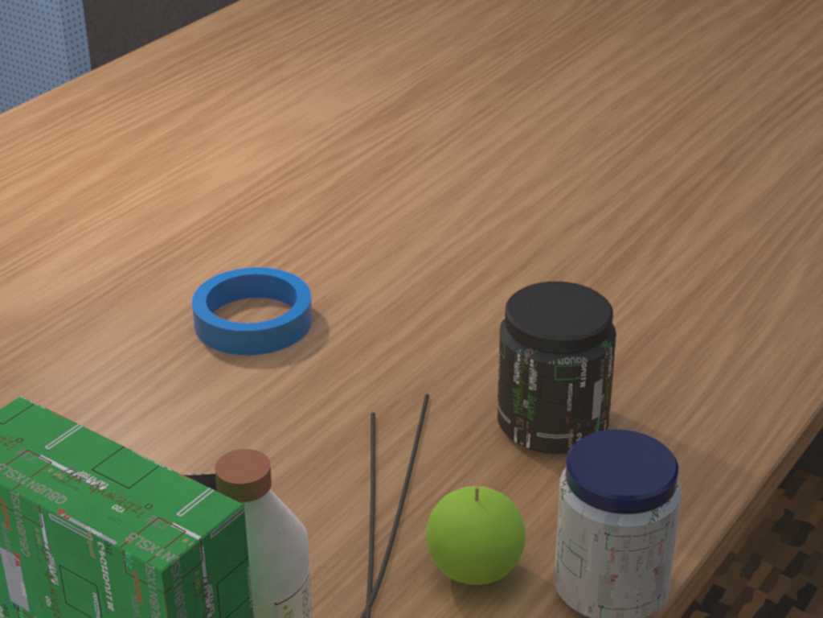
**From this photo, how wide is the roll of tape located at (251, 332)?**
9.7 cm or so.

**Checking: how far is the jar located at (616, 525) from my camera right now?**
Looks like 90.7 cm.

